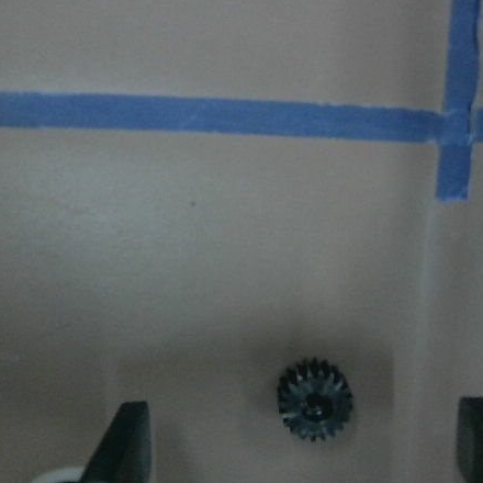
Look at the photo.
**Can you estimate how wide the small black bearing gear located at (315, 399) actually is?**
about 2.3 cm

